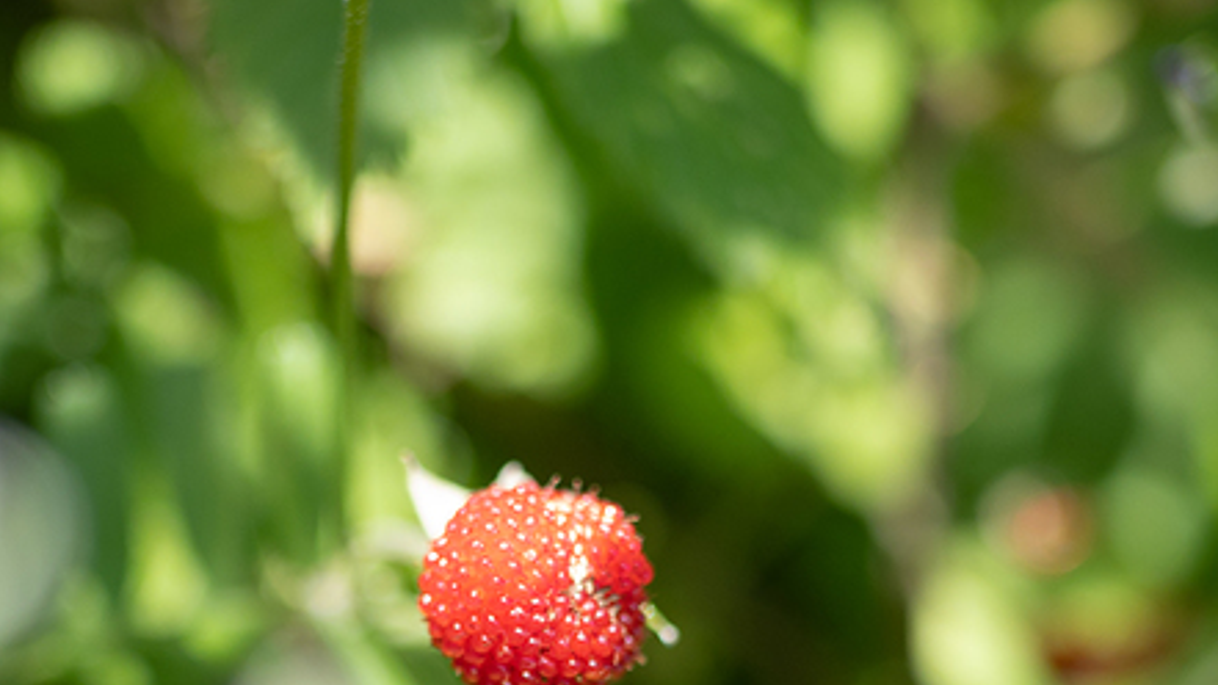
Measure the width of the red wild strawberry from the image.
1.6 centimeters

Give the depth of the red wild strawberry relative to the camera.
13.0 centimeters

